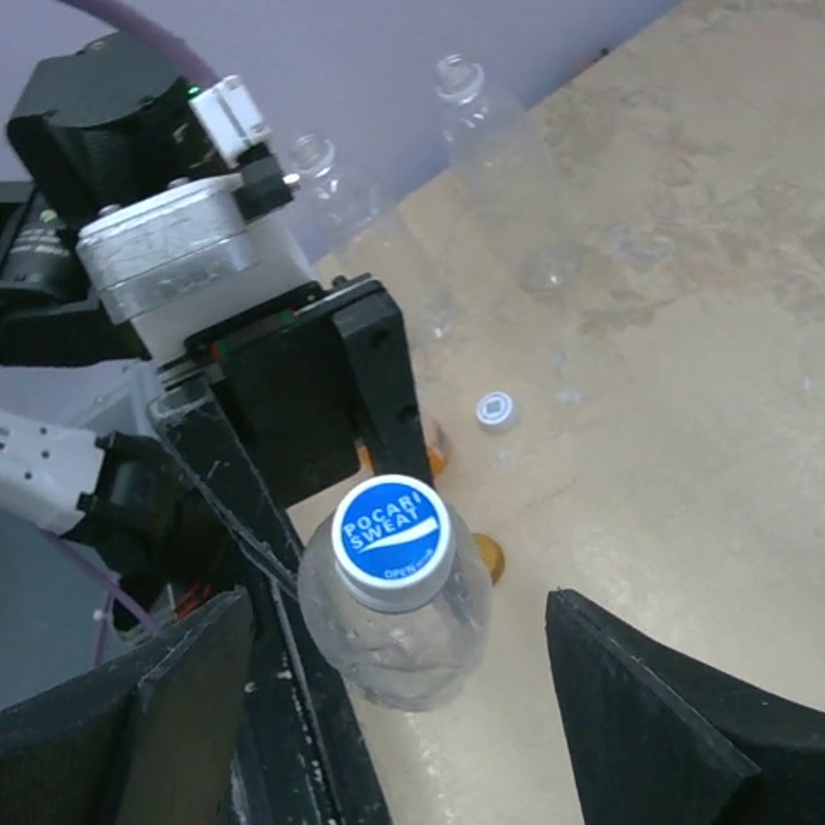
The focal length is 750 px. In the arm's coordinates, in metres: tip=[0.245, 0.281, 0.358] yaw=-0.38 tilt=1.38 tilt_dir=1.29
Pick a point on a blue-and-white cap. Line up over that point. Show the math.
Blue-and-white cap: at (389, 525)
Spot straight below the gripper: (673, 821)
Offset right in the picture: about -0.012 m
Offset up in the picture: about 0.030 m
Picture right, in the arm's axes = (cos(yaw), sin(yaw)) = (cos(-0.38), sin(-0.38)) = (0.929, -0.371)
Picture up, in the arm's axes = (-sin(yaw), cos(yaw)) = (0.371, 0.929)
Move = offset right * picture right + offset up * picture up = -0.012 * (0.929, -0.371) + 0.030 * (0.371, 0.929) = (0.000, 0.032) m
New position = tip + move = (0.245, 0.281) + (0.000, 0.032) = (0.245, 0.313) m
Distance to move = sqrt(0.000^2 + 0.032^2) = 0.032 m
Lined up to begin with (within 0.02 m)? 0.032 >= 0.02, so no
